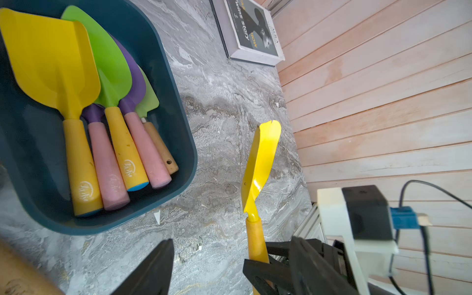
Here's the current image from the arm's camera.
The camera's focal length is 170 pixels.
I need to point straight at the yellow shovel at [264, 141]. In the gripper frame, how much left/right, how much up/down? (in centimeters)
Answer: 2.9 right, 2.9 up
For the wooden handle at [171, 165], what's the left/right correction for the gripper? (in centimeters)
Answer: 8.6 left
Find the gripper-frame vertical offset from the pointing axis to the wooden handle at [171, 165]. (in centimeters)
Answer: 3.5 down
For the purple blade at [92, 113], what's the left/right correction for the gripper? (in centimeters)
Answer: 17.5 left
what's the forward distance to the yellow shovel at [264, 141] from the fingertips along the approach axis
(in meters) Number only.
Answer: 0.070
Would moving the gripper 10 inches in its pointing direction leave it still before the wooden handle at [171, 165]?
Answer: no
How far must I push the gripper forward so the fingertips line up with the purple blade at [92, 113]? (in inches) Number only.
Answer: 5.6
